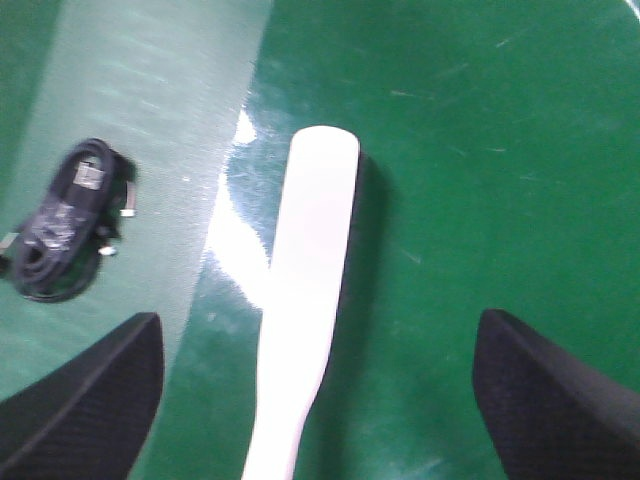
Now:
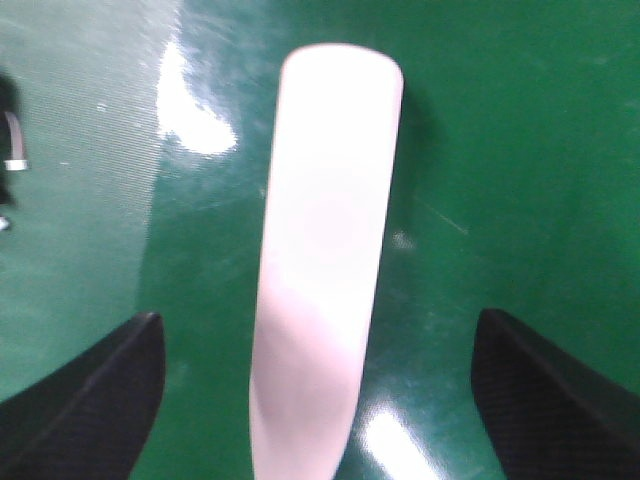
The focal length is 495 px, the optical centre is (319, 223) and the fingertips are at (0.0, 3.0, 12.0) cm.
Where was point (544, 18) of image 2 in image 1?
[462, 125]
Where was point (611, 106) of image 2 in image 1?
[511, 178]
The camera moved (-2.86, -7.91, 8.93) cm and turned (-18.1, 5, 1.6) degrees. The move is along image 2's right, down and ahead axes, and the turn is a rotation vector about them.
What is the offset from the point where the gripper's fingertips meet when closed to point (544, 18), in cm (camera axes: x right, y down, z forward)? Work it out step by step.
In image 1: (462, 125)
Lens distortion: small
Without the rotation = (462, 125) rotated by (18.1, -5, -1.6) degrees = (425, -54)
Parallax in x = 425 - 544 = -119 px
Pixels from centre = 425 - 319 = 106 px
Depth = (focal length × move right - pixels from centre × move ahead) / parallax = (495 × (-2.86) - 106 × 8.93) / (-119) = (-1415.7 - 946.58) / (-119) = -2362.28 / (-119) = 19.9 cm
Right of the camera ≈ 8.9 cm
Down from the camera ≈ -8.2 cm
From the fingertips = (right, down, depth) - fingertips = (8.9, -8.2, 19.9) - (0.0, 3.0, 12.0) = (8.9, -11.2, 7.9) cm
Between the fingers? no
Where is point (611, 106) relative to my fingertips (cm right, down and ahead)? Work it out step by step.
In image 1: (511, 178)
Lens distortion: small
Without the rotation = (511, 178) rotated by (18.1, -5, -1.6) degrees = (473, 9)
Parallax in x = 473 - 611 = -138 px
Pixels from centre = 473 - 319 = 154 px
Depth = (focal length × move right - pixels from centre × move ahead) / parallax = (495 × (-2.86) - 154 × 8.93) / (-138) = (-1415.7 - 1375.22) / (-138) = -2790.92 / (-138) = 20.2 cm
Right of the camera ≈ 11.7 cm
Down from the camera ≈ -4.8 cm
From the fingertips = (right, down, depth) - fingertips = (11.7, -4.8, 20.2) - (0.0, 3.0, 12.0) = (11.7, -7.8, 8.2) cm
Between the fingers? no
